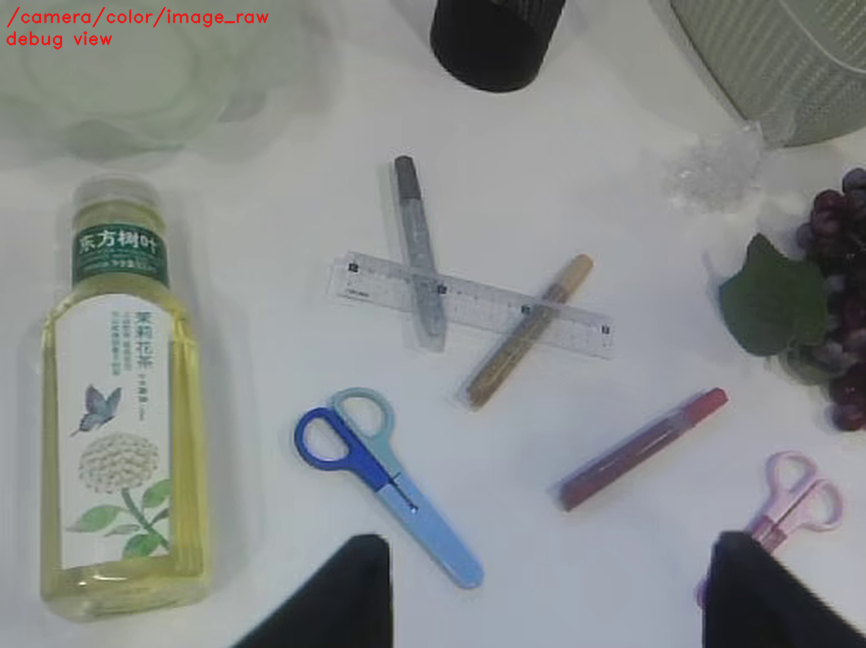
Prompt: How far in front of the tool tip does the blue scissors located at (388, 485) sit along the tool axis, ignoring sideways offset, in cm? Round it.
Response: 27 cm

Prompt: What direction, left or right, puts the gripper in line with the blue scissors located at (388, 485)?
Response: left

